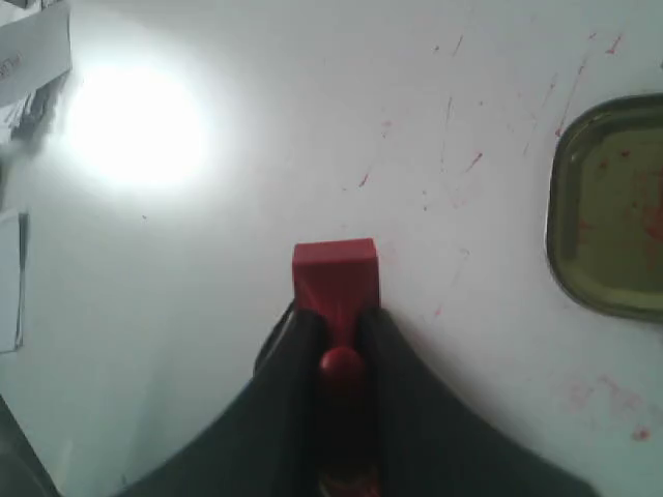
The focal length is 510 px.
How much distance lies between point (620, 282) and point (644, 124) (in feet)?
0.212

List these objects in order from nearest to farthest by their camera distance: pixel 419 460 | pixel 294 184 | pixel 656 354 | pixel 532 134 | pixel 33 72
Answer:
pixel 419 460 → pixel 656 354 → pixel 532 134 → pixel 294 184 → pixel 33 72

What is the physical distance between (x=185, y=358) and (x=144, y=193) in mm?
155

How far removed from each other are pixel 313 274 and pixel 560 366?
14.7 cm

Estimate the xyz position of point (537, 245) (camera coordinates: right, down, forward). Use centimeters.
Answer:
(9.2, 0.8, 22.8)

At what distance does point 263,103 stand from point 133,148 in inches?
6.68

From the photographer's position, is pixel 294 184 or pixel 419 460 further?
pixel 294 184

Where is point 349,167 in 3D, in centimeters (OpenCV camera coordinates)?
(1.1, -3.6, 30.1)

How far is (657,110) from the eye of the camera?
20.5 cm

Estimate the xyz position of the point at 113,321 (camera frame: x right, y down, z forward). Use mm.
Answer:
(-186, 81, 441)

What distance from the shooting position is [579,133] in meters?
0.221

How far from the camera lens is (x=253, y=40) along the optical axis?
1.252 feet

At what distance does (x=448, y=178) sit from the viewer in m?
0.261

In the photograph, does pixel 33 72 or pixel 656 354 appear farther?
pixel 33 72

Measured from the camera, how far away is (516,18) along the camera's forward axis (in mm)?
255

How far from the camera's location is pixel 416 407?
0.251 feet

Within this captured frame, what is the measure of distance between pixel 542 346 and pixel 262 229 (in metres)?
0.188

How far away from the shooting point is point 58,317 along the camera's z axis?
0.505 meters

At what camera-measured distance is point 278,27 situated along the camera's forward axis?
1.201 feet

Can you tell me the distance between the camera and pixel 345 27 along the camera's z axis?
0.324 meters

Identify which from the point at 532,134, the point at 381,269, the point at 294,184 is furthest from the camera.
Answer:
the point at 294,184

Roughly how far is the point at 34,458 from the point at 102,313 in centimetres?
16.4

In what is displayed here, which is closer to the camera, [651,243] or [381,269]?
[651,243]
